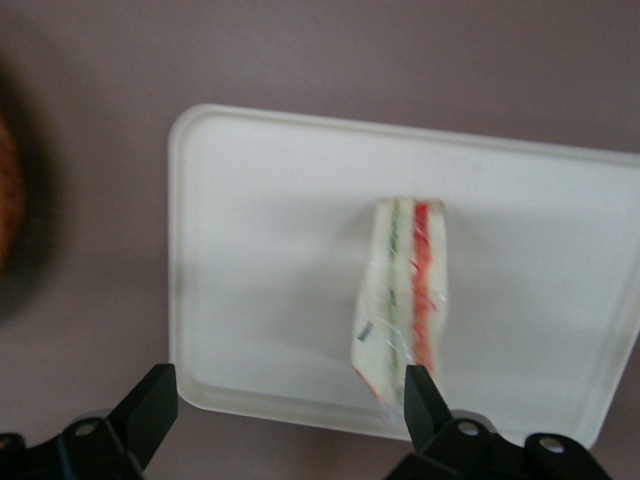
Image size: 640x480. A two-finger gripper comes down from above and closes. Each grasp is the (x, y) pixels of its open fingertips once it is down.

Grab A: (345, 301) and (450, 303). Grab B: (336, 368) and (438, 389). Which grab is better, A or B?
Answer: A

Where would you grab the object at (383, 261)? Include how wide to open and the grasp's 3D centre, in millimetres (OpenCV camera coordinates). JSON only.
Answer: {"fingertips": [[343, 293], [452, 304]], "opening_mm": 79, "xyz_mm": [54, 39, 280]}

